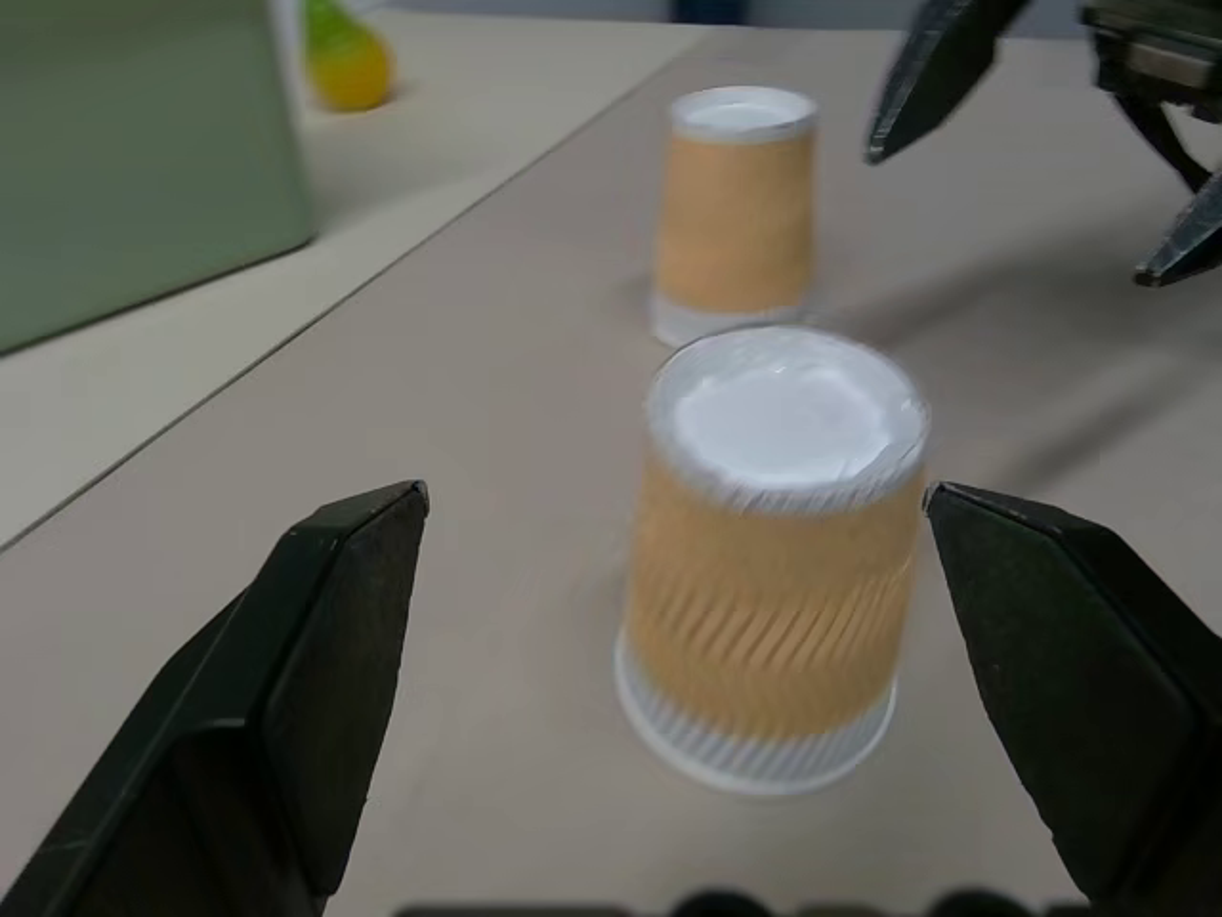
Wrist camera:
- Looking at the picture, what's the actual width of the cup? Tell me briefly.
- Around 63 millimetres, I'd say.
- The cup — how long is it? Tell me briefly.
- close to 112 millimetres
